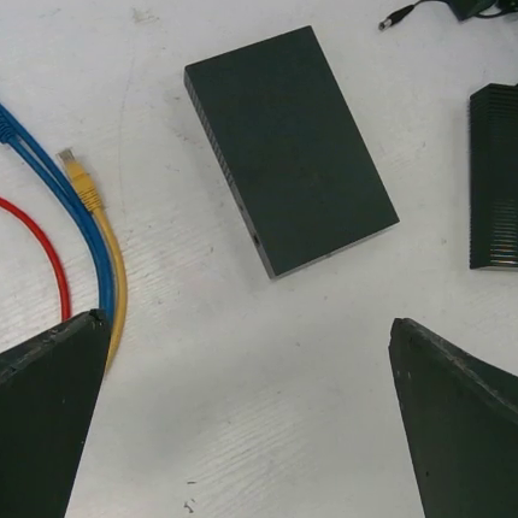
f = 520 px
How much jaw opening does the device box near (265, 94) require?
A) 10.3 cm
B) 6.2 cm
A

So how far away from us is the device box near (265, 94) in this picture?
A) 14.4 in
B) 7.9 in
A

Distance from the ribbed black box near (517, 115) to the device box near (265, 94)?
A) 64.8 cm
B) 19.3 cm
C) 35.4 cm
B

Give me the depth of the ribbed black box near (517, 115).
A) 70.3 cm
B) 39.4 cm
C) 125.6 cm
B

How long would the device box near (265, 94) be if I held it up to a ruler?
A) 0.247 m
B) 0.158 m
B

